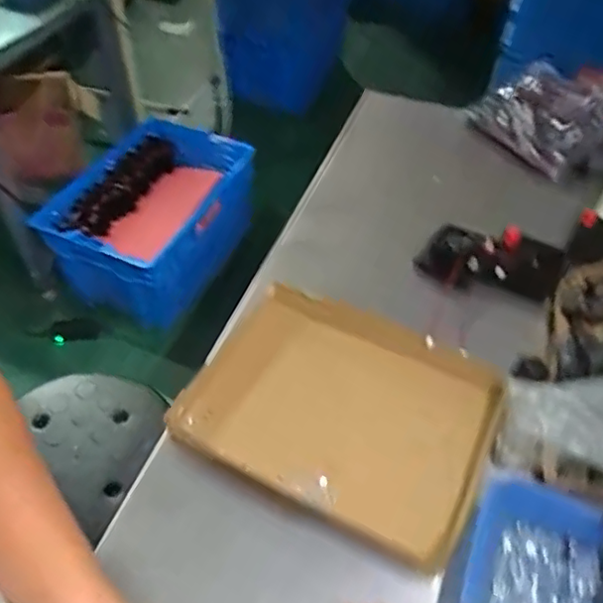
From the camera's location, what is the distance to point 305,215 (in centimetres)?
90.4

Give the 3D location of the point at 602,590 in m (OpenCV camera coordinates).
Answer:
(0.270, 0.259, 0.534)

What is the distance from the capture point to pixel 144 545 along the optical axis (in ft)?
1.706

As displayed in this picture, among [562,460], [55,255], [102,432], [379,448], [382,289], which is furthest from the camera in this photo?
[55,255]

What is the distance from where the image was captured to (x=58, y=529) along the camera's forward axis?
37.2cm

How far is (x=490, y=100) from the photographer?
1.018 metres

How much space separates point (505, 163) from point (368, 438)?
0.575m

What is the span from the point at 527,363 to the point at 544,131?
1.657 ft

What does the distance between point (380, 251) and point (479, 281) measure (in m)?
0.143

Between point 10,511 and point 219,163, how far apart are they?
5.474 ft

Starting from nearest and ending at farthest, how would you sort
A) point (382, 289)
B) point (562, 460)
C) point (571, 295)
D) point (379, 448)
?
point (562, 460)
point (379, 448)
point (571, 295)
point (382, 289)

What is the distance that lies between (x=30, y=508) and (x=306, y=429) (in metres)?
0.375

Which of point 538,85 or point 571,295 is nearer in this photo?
point 571,295

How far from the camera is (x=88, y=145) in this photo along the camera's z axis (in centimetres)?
229.9

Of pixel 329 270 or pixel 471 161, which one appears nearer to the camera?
pixel 329 270

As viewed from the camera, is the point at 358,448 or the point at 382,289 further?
the point at 382,289

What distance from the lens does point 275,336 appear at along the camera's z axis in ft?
2.406

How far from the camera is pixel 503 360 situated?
785 mm

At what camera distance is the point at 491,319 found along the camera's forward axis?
785 mm

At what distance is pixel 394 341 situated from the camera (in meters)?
0.724

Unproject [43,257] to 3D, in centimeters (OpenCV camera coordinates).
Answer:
(-75.3, -12.9, 173.5)

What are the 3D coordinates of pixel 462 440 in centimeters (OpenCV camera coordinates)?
(17.8, 15.4, 65.8)

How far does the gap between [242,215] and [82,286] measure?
56.1 cm
